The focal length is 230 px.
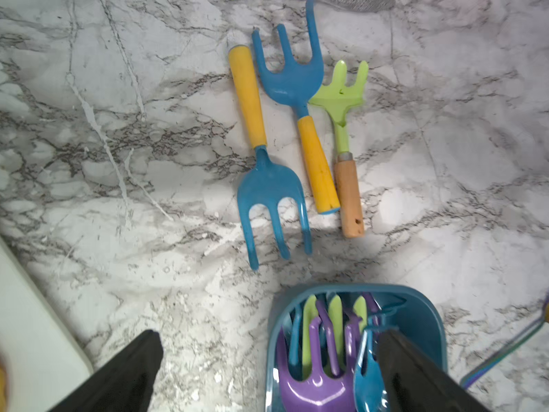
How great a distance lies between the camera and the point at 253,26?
264mm

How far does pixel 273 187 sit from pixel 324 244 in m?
0.084

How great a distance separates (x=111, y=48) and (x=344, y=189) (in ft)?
0.898

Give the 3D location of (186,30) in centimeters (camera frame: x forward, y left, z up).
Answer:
(24.5, 9.5, 17.6)

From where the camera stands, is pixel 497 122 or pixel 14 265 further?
pixel 497 122

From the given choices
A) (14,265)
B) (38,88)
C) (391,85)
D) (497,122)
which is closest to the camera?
(14,265)

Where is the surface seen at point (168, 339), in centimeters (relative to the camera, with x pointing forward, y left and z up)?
(21.6, 10.2, -12.1)

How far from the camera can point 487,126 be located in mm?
328

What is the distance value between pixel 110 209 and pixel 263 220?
0.150 metres

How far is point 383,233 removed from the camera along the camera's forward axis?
0.279 metres

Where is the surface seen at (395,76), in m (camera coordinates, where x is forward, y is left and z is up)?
(0.302, -0.153, 0.154)

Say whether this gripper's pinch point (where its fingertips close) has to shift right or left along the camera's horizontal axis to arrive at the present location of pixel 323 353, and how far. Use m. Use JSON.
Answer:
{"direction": "right", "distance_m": 0.048}

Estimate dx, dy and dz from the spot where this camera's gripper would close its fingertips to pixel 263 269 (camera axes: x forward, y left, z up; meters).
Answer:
(0.149, 0.009, -0.011)

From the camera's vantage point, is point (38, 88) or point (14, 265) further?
point (38, 88)

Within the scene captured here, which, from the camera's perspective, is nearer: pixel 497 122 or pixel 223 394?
pixel 223 394

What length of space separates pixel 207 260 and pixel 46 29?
0.260 meters

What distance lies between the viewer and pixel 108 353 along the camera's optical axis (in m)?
0.204

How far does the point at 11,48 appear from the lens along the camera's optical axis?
0.677 ft

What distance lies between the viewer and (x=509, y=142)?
0.335 m

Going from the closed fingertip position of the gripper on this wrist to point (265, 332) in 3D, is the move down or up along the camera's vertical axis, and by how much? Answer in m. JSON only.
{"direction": "down", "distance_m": 0.071}

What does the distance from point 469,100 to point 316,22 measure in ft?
0.753

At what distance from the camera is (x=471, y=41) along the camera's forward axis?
335 millimetres

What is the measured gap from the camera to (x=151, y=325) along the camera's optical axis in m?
0.214

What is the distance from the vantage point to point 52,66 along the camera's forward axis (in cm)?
21.3

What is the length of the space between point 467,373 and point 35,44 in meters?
0.573

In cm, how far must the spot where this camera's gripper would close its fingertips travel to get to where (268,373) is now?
10.3

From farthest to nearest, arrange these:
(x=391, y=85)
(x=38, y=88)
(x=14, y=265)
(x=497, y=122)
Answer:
(x=497, y=122)
(x=391, y=85)
(x=38, y=88)
(x=14, y=265)
